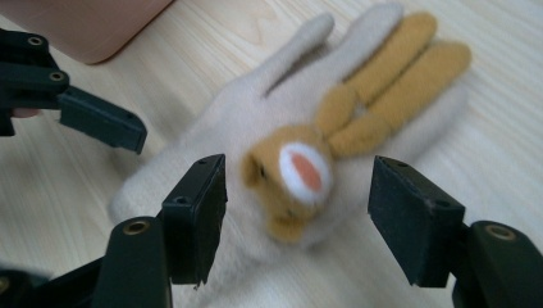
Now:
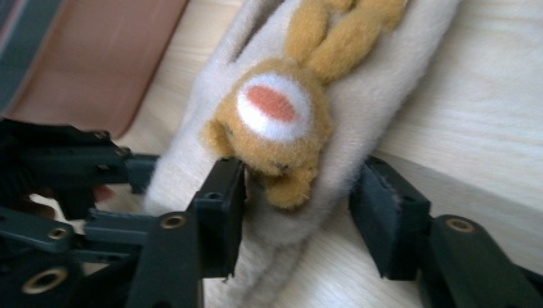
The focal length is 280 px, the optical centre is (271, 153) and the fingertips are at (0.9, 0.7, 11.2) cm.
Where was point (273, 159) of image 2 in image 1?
[292, 210]
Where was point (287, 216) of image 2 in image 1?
[278, 245]
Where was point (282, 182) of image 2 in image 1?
[284, 223]
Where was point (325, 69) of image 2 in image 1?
[340, 150]
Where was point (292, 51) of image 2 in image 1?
[322, 125]
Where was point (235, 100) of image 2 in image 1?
[278, 154]
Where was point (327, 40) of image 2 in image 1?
[348, 129]
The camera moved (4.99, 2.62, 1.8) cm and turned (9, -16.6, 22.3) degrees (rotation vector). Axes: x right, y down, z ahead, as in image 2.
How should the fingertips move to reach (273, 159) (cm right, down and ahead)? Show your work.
In image 1: (292, 210)
Lens distortion: small
Corrected for the turn = (292, 210) rotated by (-9, 16.6, -22.3) degrees = (412, 232)
Disparity in x = 412 - 273 = 139 px
Pixels from centre = 412 - 271 = 141 px
Depth = (focal length × move right - pixels from centre × move ahead) / disparity = (280 × 4.99 - 141 × 1.8) / 139 = (1397.2 - 253.8) / 139 = 1143.4 / 139 = 8.2 cm
Right of the camera = (x - centre x) × depth / focal length = (273 - 271) × 8.2 / 280 = 0.1 cm
Down from the camera = (y - centre y) × depth / focal length = (159 - 153) × 8.2 / 280 = 0.2 cm
Offset = (right, down, depth) - fingertips = (0.1, 0.2, 8.2) - (0.9, 0.7, 11.2) = (-0.8, -0.5, -3.0) cm
Would the fingertips close on that exact spot? maybe
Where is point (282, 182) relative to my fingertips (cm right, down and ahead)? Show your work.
In image 1: (284, 223)
Lens distortion: small
Corrected for the turn = (284, 223) rotated by (-9, 16.6, -22.3) degrees = (409, 250)
Disparity in x = 409 - 282 = 127 px
Pixels from centre = 409 - 271 = 138 px
Depth = (focal length × move right - pixels from centre × move ahead) / disparity = (280 × 4.99 - 138 × 1.8) / 127 = (1397.2 - 248.4) / 127 = 1148.8 / 127 = 9.0 cm
Right of the camera = (x - centre x) × depth / focal length = (282 - 271) × 9.0 / 280 = 0.4 cm
Down from the camera = (y - centre y) × depth / focal length = (182 - 153) × 9.0 / 280 = 0.9 cm
Offset = (right, down, depth) - fingertips = (0.4, 0.9, 9.0) - (0.9, 0.7, 11.2) = (-0.5, 0.2, -2.2) cm
Would the fingertips close on that exact spot? yes
